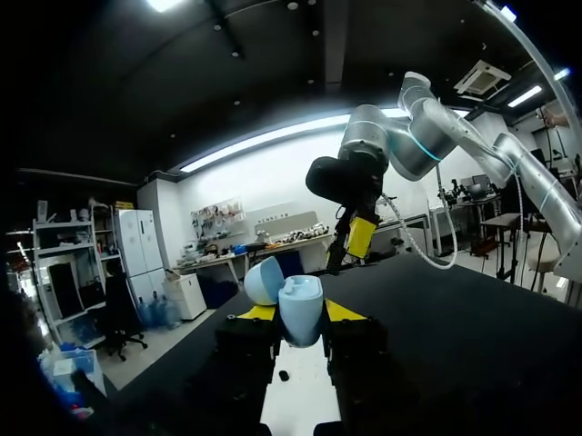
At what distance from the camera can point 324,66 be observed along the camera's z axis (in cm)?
195.6

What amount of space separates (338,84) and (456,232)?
335.7cm

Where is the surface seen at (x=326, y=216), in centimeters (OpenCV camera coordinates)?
(34.1, -19.2, 305.8)

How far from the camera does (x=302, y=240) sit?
2.61 meters

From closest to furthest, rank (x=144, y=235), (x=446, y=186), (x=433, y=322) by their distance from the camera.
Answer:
(x=433, y=322)
(x=144, y=235)
(x=446, y=186)

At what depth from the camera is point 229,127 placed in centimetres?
288.0

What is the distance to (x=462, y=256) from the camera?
199.2 cm

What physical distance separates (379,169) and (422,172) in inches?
5.07

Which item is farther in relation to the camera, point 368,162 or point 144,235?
point 144,235

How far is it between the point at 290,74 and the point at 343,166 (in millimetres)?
3097

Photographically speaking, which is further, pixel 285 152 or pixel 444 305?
pixel 285 152

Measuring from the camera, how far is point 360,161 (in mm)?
285

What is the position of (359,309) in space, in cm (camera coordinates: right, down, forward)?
(11.2, 16.5, 35.7)

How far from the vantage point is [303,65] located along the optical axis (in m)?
2.14

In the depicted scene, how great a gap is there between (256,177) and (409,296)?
3259 mm

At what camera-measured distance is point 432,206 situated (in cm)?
266.2

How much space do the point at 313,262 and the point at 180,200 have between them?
119.17 inches

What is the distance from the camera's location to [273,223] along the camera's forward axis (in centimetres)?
316.1

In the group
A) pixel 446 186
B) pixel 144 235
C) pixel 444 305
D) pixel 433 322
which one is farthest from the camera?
pixel 446 186

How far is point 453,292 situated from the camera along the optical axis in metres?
0.28

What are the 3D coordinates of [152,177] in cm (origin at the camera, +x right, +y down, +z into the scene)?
(-302.0, -101.4, 282.1)

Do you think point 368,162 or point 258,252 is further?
point 258,252

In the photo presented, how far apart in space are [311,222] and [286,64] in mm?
2589
